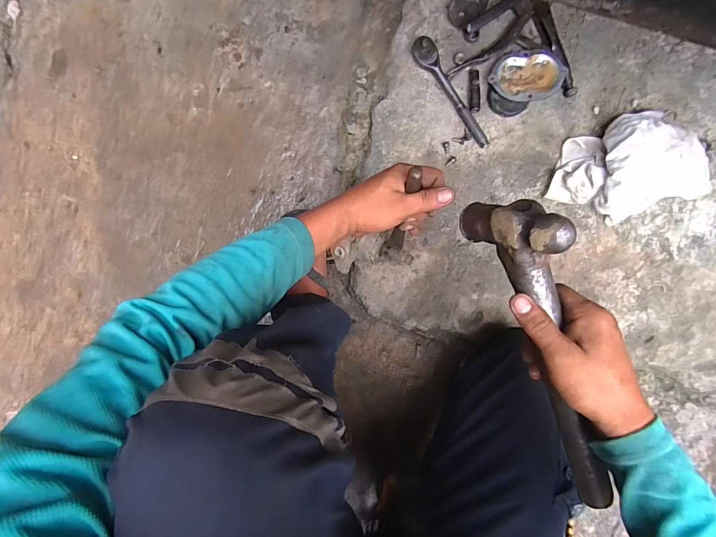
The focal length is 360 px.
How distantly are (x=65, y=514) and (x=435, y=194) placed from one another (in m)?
0.365

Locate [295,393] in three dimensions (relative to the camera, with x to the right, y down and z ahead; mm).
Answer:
(-36, 73, 209)

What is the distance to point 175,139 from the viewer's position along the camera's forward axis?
25.33 inches

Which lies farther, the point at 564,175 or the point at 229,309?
the point at 564,175

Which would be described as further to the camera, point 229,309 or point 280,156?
point 280,156

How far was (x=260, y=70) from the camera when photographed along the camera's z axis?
24.89 inches

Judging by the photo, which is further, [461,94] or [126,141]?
[126,141]

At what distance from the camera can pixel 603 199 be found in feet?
1.802

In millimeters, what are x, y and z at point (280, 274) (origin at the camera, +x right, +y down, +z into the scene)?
(-78, 6, 363)

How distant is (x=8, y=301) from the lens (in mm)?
672

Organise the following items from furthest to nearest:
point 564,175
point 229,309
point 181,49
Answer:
point 181,49 > point 564,175 > point 229,309

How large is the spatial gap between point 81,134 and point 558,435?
888 mm

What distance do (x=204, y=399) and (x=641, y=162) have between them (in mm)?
633

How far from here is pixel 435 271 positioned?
1.983ft

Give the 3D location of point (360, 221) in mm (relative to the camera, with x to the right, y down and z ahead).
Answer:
(3, -51, 395)

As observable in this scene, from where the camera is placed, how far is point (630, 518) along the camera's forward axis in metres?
0.293

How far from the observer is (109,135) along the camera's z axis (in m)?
0.647

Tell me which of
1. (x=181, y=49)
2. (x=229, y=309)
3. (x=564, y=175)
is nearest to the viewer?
(x=229, y=309)

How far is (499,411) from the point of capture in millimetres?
470

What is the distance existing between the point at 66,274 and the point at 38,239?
83 millimetres

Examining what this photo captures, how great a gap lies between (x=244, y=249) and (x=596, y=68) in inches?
24.52

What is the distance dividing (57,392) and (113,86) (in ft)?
2.058

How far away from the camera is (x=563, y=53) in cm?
56.3
